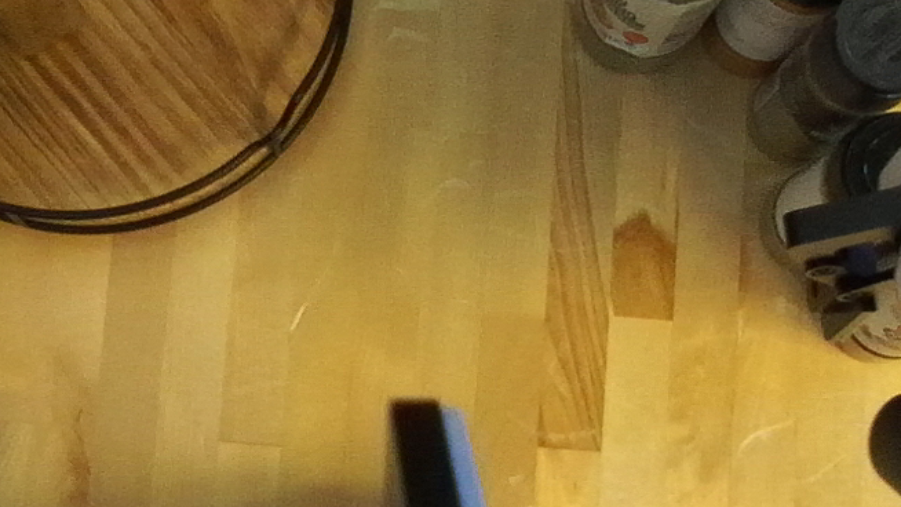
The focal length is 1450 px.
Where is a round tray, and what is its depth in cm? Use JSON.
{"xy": [113, 130], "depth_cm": 64.0}
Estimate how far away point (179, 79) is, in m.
0.641
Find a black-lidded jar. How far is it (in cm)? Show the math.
Pixel: (867, 57)
Edge pixels: (810, 33), (874, 113)
Size in the image = √((874 - 810)² + (113 - 33)²) = 102 px
Real size ≈ 3.9 cm
Depth = focal length × real size / size in the image = 1450 × 3.9 / 102 = 55.4 cm
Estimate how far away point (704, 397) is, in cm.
64.0
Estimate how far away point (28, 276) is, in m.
0.660
